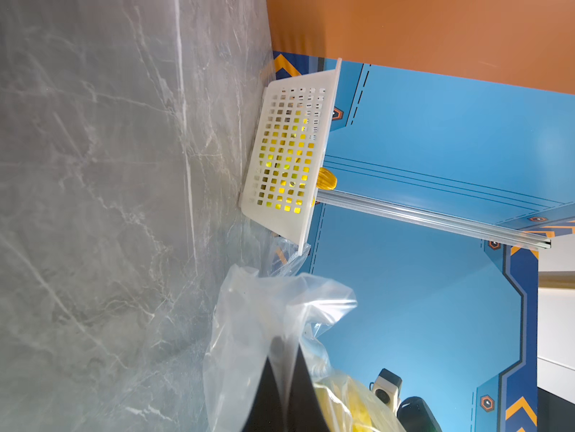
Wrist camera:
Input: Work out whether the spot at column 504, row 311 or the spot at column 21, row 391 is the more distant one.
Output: Probably the spot at column 504, row 311.
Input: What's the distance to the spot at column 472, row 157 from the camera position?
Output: Approximately 21.6 in.
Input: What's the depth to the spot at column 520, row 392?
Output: Somewhere near 31.3 in.
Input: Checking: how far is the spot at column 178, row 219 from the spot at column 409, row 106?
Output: roughly 17.6 in
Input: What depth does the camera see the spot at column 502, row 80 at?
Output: Close to 14.0 in.
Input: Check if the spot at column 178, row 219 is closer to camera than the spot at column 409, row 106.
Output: yes
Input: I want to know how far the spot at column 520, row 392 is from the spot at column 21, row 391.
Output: About 47.4 in.
